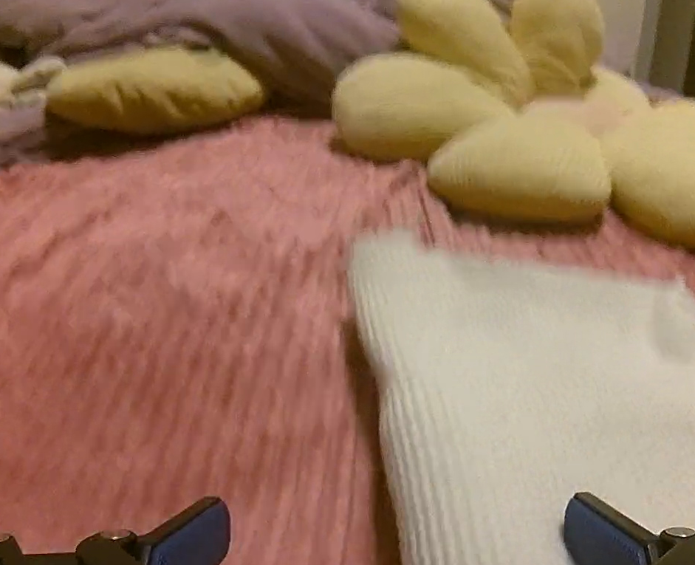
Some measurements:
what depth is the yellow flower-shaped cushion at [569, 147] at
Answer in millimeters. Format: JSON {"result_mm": 435}
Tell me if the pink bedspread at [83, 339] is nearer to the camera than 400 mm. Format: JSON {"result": true}
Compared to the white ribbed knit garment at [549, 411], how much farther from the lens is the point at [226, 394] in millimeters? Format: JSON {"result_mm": 81}
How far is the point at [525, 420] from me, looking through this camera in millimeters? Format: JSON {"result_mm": 188}
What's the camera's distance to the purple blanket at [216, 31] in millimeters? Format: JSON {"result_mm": 682}
